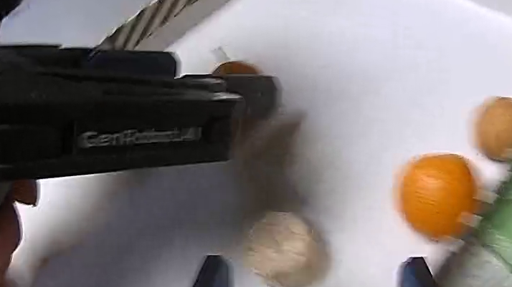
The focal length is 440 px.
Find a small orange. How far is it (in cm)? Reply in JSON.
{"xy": [437, 185], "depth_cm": 15.6}
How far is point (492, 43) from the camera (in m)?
0.232
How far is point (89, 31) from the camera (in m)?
2.106
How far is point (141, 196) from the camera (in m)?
0.211
